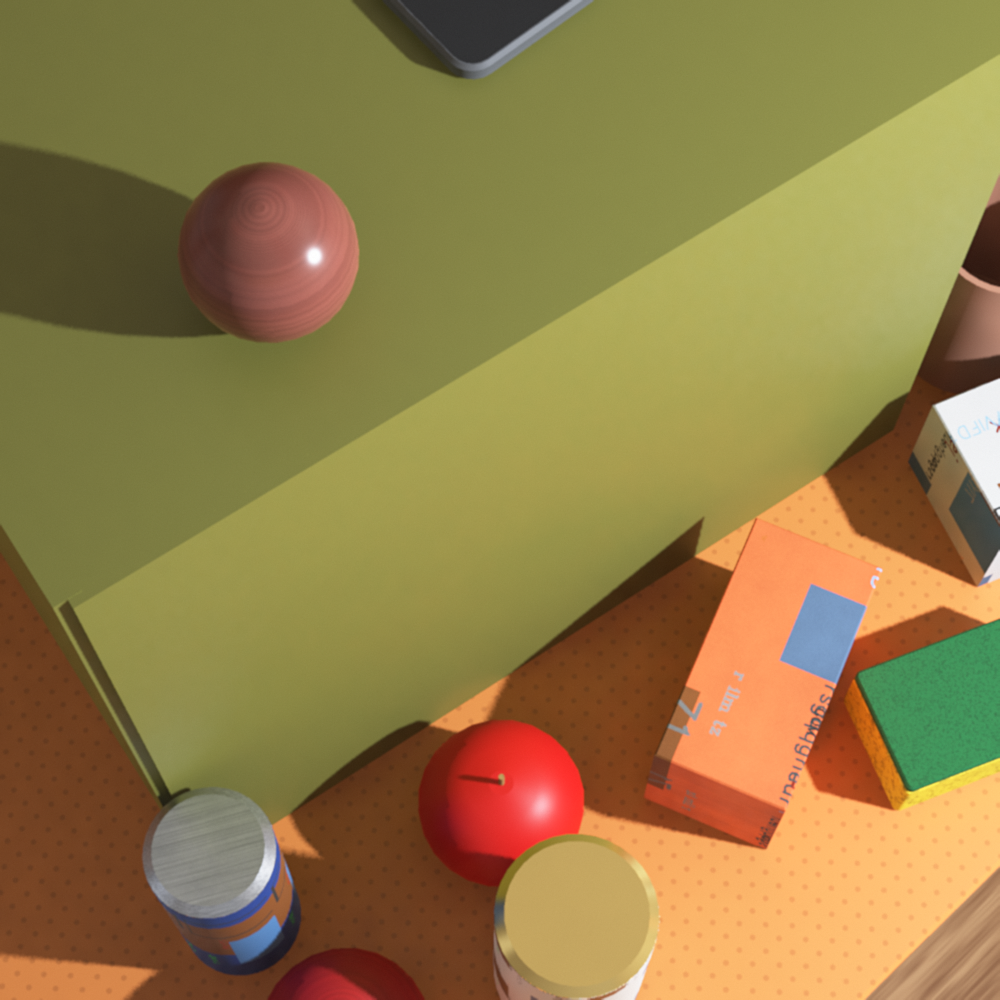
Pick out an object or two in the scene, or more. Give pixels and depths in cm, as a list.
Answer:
- box (761, 683): 96.1 cm
- ball (268, 252): 66.6 cm

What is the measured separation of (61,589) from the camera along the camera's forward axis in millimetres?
680

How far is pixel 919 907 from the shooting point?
998 mm

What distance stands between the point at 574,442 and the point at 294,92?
0.171m

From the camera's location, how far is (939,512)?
1.066m

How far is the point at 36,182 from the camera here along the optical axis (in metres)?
0.736

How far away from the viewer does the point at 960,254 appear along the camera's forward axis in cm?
91.7

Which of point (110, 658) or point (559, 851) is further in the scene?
point (559, 851)

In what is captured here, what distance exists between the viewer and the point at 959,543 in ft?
3.465

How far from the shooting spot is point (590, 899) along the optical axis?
34.49 inches

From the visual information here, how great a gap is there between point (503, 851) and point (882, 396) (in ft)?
0.911

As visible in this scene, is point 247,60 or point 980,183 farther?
point 980,183

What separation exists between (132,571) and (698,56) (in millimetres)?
262

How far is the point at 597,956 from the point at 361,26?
37.0cm

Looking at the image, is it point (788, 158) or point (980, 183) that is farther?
point (980, 183)

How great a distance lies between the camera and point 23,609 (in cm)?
105.1

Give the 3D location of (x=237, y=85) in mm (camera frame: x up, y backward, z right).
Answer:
(141, -750, -90)

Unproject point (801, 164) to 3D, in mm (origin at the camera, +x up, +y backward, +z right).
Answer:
(113, -740, 101)
